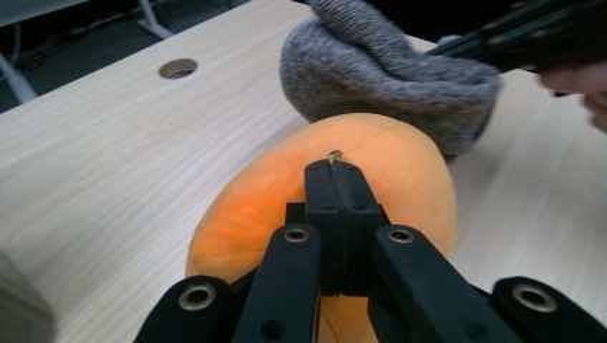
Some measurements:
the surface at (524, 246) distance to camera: 22.2 centimetres
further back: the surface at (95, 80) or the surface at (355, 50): the surface at (95, 80)
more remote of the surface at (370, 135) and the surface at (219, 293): the surface at (370, 135)
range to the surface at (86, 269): 22.1 centimetres
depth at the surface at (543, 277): 20.7 centimetres
